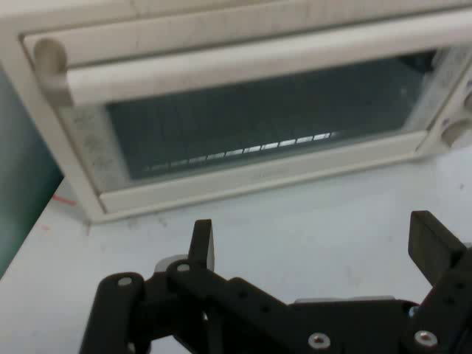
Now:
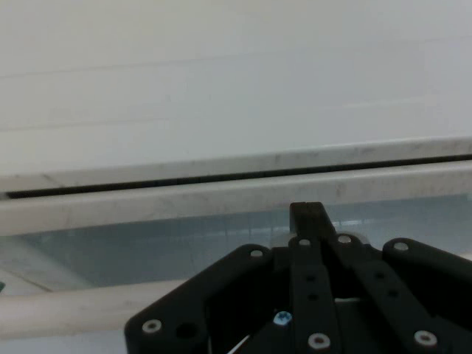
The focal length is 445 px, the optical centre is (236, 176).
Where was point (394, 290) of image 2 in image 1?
on the gripper
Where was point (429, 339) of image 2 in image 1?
on the gripper
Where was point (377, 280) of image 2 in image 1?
on the gripper
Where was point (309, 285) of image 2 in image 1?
on the gripper
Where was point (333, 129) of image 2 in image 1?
out of view
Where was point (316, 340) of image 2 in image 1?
on the gripper
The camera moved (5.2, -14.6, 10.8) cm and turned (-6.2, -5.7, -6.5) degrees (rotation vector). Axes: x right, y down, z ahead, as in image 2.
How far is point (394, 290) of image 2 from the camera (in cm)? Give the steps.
Match in image 1: it moves with the camera, so can't triangulate
Estimated depth ≈ 11.1 cm
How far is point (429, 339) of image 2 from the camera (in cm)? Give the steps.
Match in image 1: it moves with the camera, so can't triangulate
Estimated depth ≈ 9.3 cm
